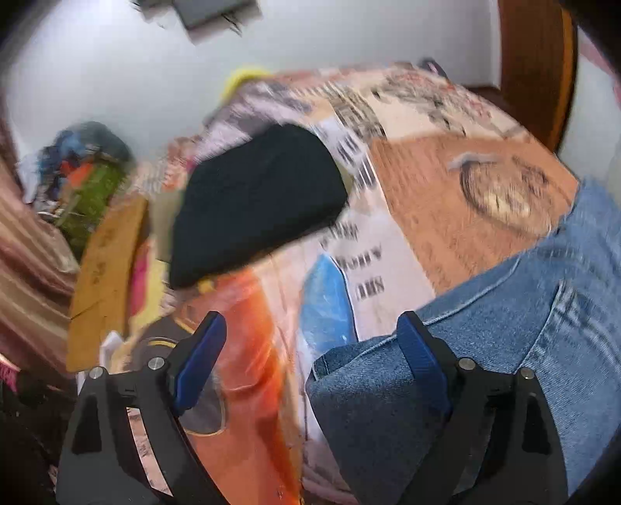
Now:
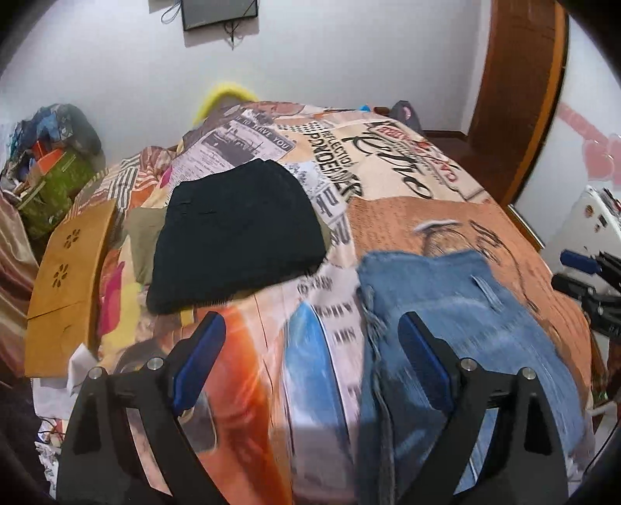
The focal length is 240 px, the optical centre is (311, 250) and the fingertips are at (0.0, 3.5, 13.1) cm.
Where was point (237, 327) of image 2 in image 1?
[252, 292]
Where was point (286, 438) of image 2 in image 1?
[299, 416]
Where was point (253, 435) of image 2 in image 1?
[265, 412]
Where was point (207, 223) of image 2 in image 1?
[222, 192]
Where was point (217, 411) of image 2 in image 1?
[227, 384]
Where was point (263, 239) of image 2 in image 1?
[278, 195]
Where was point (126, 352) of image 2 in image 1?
[145, 331]
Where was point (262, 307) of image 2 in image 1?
[280, 267]
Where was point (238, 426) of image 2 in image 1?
[248, 399]
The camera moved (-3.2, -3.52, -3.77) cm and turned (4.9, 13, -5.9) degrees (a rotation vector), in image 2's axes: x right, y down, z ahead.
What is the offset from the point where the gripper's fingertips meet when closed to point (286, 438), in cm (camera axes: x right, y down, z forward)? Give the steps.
In image 1: (299, 416)
Lens distortion: large, but it mostly cancels out here
With the camera's turn undone = (299, 416) rotated by (-4.9, -13, 5.9) degrees = (219, 452)
Parallax in x = 219 - 286 = -67 px
Pixels from centre = 219 - 311 = -92 px
Depth = (focal length * move right - pixels from centre * move ahead) / parallax = (240 * (-3.2) - (-92) * (-3.77)) / (-67) = (-768 - 346.84) / (-67) = -1114.84 / (-67) = 16.6 cm
Right of the camera ~ -2.3 cm
Down from the camera ~ 17.0 cm
From the fingertips = (right, down, depth) - fingertips = (-2.3, 17.0, 16.6) - (0.0, 3.5, 13.1) = (-2.3, 13.5, 3.5) cm
If I closed now, would that point be between the fingertips? no
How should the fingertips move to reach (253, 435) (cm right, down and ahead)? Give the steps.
In image 1: (265, 412)
Lens distortion: large, but it mostly cancels out here
With the camera's turn undone = (265, 412) rotated by (-4.9, -13, 5.9) degrees = (179, 450)
Parallax in x = 179 - 253 = -74 px
Pixels from centre = 179 - 311 = -132 px
Depth = (focal length * move right - pixels from centre * move ahead) / parallax = (240 * (-3.2) - (-132) * (-3.77)) / (-74) = (-768 - 497.64) / (-74) = -1265.64 / (-74) = 17.1 cm
Right of the camera ~ -5.5 cm
Down from the camera ~ 17.5 cm
From the fingertips = (right, down, depth) - fingertips = (-5.5, 17.5, 17.1) - (0.0, 3.5, 13.1) = (-5.5, 14.0, 4.0) cm
If I closed now, would that point be between the fingertips? no
